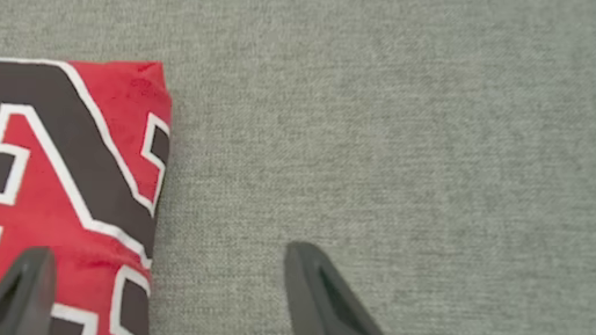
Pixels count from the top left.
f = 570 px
Distance from the spot at (560, 113) to the spot at (164, 217) (inches)? Leave out the unit.
Answer:
4.4
I need to know which of the spot at (164, 217) and the spot at (560, 113) is farther from the camera.
Answer:
spot at (560, 113)
How far do you reckon the spot at (269, 113) is from the spot at (449, 248) (inches)? Leave out the unit.
Answer:
2.4
